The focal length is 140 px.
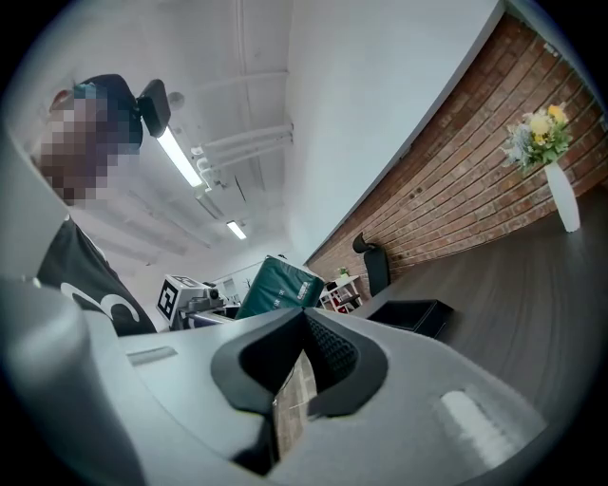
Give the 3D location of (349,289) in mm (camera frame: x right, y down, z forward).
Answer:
(539, 647, 1745)

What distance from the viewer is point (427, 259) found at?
797 millimetres

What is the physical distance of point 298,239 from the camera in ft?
11.375

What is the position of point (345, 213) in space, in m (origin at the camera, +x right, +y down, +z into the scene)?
(0.359, -0.248, 1.311)

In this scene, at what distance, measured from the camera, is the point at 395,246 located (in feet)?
3.403

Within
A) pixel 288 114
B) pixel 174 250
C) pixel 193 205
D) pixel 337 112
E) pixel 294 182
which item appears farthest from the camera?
pixel 174 250

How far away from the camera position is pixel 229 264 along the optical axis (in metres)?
4.092

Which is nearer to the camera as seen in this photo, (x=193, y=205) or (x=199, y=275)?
(x=193, y=205)

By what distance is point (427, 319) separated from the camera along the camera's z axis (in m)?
0.259

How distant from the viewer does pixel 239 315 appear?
153mm

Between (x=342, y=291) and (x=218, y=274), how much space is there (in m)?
3.914

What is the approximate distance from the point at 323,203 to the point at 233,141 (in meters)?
1.276

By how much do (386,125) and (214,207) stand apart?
254.9 cm

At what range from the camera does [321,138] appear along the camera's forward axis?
114.1cm

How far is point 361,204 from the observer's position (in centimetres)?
123.7

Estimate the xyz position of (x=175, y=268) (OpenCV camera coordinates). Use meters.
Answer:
(-4.388, 0.957, 3.753)

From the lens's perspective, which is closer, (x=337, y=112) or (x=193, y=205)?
(x=337, y=112)

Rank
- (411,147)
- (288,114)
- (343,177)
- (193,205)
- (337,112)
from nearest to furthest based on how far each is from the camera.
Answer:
(411,147) → (337,112) → (343,177) → (288,114) → (193,205)

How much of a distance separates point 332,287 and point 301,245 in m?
1.815

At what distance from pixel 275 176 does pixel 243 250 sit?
2677 millimetres

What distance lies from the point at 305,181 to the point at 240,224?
7.104 ft

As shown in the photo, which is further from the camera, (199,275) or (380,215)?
(199,275)

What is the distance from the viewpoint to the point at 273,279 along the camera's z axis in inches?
6.12
